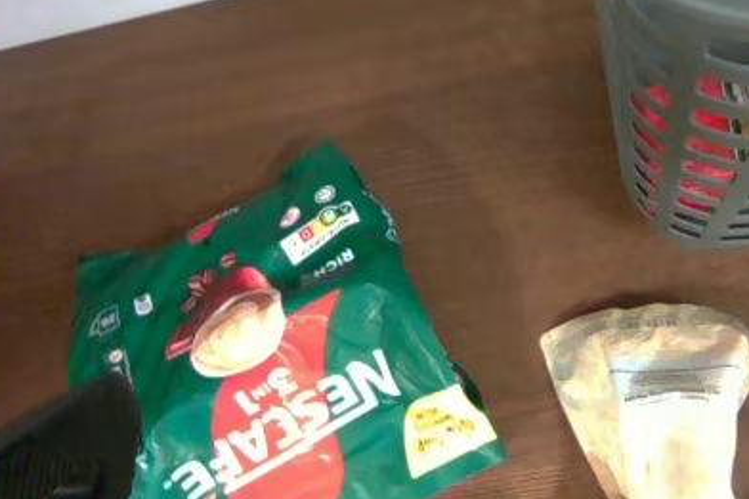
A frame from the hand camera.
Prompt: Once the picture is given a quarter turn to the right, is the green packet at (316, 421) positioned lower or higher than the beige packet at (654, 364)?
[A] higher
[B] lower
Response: A

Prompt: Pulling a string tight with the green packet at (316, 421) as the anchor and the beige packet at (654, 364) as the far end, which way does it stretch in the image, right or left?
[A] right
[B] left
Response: A

